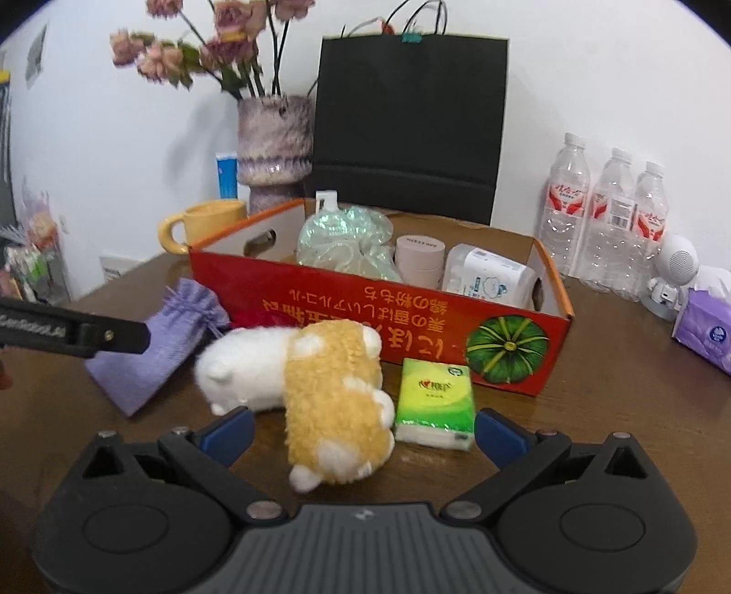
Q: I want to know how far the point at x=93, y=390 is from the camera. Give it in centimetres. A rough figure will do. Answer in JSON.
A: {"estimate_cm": 21}
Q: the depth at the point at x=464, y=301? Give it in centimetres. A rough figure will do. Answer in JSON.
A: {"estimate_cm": 22}
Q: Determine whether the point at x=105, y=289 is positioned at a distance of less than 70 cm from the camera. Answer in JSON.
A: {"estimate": true}
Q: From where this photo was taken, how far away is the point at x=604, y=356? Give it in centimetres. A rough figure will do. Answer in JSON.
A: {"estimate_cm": 29}
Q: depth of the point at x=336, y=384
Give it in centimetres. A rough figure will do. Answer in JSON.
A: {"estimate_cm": 17}
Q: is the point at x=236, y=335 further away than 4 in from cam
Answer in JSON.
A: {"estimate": true}
